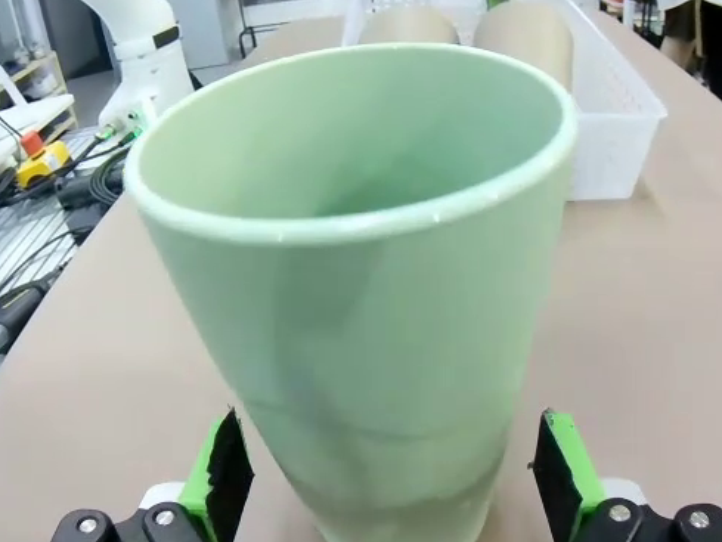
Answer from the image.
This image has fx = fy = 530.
Q1. How far into the scene is the spot at pixel (709, 491), counting from the camera? In cm, please.
A1. 17.6cm

Q2. How far into the scene is the spot at pixel (595, 418), counting from the camera? In cm, please.
A2. 21.6cm

Q3. How far into the scene is the spot at pixel (685, 143), counting from the camera? In cm, please.
A3. 40.0cm

Q4. How far into the scene is the spot at pixel (703, 8), counting from the camera? In cm, please.
A4. 135.5cm

